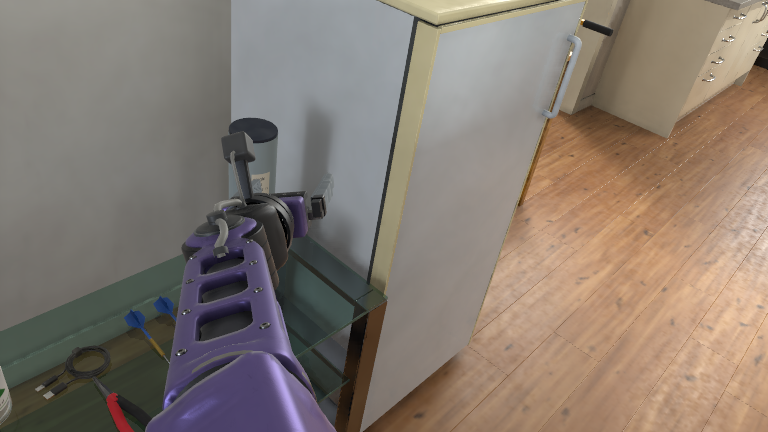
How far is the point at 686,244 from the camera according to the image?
2.92 m

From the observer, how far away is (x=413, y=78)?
42.56 inches

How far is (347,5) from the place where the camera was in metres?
1.13

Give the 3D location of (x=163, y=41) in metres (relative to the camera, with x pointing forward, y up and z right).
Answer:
(1.547, 0.461, -0.582)

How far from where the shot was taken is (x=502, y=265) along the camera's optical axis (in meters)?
2.56

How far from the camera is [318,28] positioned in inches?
47.62

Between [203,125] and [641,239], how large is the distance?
2166mm

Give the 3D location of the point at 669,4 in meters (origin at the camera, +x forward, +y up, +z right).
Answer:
(3.655, 1.319, 1.781)

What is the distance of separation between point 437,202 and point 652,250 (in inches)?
74.98

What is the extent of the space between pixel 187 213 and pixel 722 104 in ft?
14.46

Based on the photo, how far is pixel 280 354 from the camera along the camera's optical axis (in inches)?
10.60

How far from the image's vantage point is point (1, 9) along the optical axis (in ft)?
4.07

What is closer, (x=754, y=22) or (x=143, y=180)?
(x=143, y=180)

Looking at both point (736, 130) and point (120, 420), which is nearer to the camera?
point (120, 420)

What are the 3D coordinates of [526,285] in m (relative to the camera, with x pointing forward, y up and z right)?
(2.470, -0.293, 0.600)

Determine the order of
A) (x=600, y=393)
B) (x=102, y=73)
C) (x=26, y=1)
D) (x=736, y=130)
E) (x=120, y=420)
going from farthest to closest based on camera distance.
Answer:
(x=736, y=130)
(x=600, y=393)
(x=102, y=73)
(x=26, y=1)
(x=120, y=420)

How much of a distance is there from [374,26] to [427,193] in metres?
0.37

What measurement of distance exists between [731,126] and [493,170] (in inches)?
144.28

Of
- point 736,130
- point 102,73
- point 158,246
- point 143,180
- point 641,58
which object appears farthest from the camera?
point 736,130

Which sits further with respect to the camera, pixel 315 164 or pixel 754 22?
pixel 754 22

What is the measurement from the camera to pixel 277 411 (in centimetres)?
22.6

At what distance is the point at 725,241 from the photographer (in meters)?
2.99

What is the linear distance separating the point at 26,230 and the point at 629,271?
2349 mm
